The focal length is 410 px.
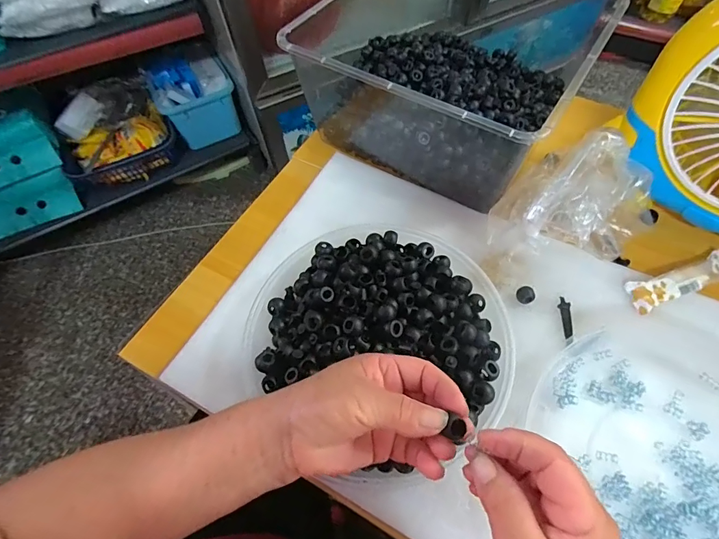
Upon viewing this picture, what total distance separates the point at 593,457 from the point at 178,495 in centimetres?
31.0

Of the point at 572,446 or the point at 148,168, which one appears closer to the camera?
the point at 572,446

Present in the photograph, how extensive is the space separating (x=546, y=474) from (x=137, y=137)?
45.93 inches

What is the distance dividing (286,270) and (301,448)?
185 millimetres

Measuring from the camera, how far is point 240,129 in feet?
3.87

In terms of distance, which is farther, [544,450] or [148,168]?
[148,168]

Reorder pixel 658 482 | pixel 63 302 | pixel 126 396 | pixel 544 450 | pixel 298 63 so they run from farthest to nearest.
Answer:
pixel 63 302 > pixel 126 396 > pixel 298 63 > pixel 658 482 > pixel 544 450

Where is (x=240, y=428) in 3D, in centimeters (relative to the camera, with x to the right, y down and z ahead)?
(-7.2, 9.6, 25.8)

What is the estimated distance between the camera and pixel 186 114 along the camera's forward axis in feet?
3.50

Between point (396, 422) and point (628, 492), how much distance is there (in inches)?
8.73

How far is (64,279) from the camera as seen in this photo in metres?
1.16

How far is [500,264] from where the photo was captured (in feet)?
1.40

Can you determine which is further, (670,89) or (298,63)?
(298,63)

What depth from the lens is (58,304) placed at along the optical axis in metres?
1.14

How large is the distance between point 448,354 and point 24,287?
1.29 meters

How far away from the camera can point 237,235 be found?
1.590 feet

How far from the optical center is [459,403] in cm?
24.9

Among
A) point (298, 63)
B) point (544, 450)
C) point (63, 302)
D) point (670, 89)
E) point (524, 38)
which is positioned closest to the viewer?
point (544, 450)

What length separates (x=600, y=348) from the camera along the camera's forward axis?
1.224 feet

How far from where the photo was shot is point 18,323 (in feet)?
3.83

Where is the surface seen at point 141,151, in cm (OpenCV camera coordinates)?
(-56.1, -30.9, 106.3)

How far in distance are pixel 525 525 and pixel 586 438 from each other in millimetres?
177

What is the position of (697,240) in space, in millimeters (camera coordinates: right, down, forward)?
(383, -33, 444)
